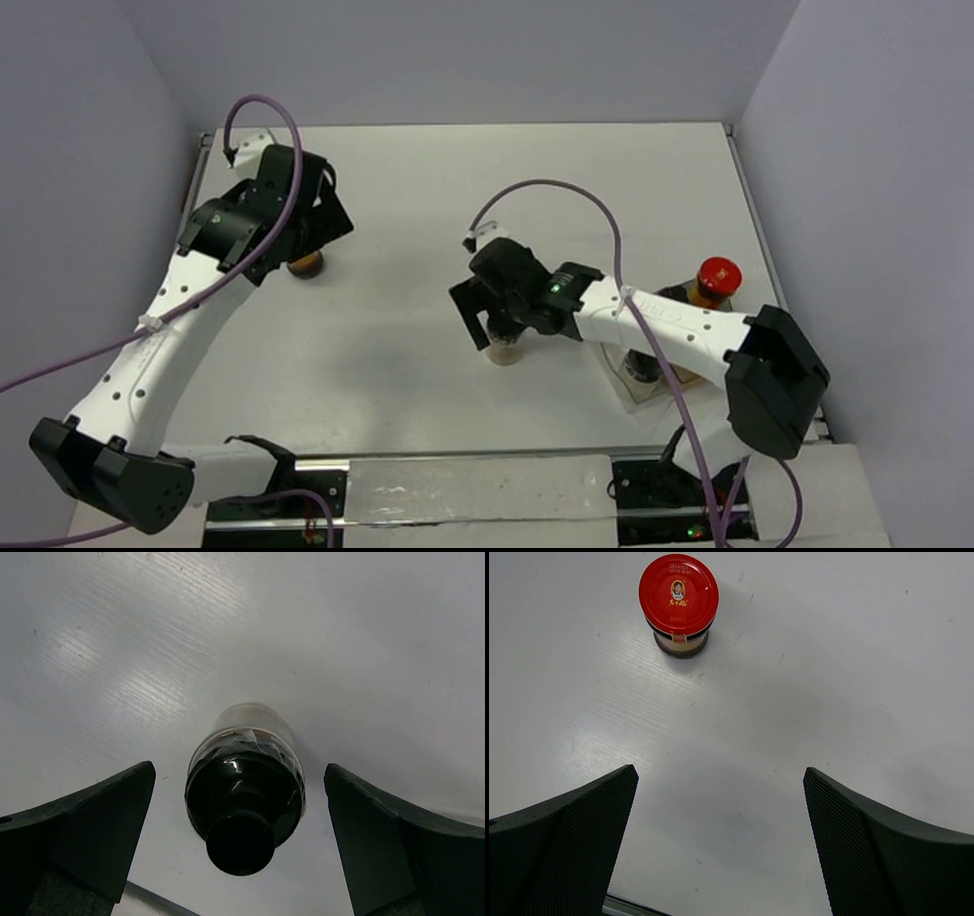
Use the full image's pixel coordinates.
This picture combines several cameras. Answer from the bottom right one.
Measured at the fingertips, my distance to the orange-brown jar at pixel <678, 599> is 166 mm.
